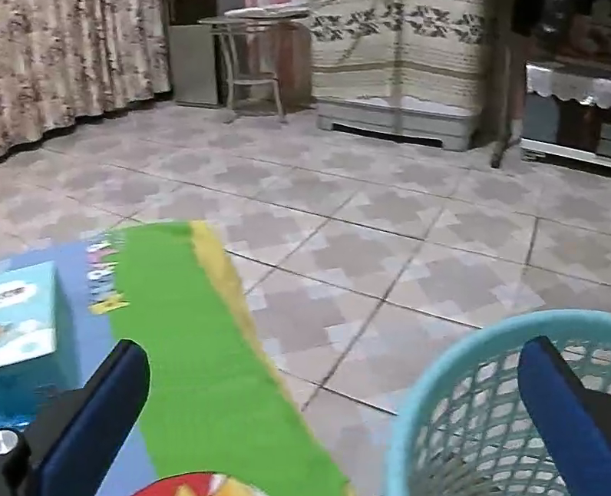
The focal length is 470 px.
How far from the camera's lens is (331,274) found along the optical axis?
3.968ft

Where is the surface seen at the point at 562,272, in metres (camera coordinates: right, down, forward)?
(0.688, 0.077, 1.145)

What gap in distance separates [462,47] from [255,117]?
116.2cm

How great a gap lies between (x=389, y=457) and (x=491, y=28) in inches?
76.59

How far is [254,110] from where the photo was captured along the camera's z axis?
8.300ft

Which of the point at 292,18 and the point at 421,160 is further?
the point at 292,18

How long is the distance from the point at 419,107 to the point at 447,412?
1791 millimetres

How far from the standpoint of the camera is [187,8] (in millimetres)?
2466

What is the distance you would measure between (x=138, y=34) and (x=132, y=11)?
15.2 cm

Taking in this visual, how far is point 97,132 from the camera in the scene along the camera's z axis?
2.40 m

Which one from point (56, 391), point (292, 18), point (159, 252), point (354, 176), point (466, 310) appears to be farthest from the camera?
point (292, 18)

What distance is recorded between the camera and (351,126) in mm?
2106

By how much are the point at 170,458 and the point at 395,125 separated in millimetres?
1923

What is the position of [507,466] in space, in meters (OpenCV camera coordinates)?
(0.163, 0.183, 0.337)

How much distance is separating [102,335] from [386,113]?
6.062 ft

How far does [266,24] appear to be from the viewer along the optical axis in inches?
92.10

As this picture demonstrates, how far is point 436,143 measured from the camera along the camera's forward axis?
199.1 centimetres

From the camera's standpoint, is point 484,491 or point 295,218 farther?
point 295,218

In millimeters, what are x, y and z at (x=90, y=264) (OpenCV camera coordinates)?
(-189, 17, 387)

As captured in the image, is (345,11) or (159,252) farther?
(345,11)

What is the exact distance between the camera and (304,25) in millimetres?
2289

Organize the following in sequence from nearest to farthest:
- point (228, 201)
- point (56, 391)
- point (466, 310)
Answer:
point (56, 391), point (466, 310), point (228, 201)

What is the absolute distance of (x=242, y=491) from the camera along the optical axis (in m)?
0.21
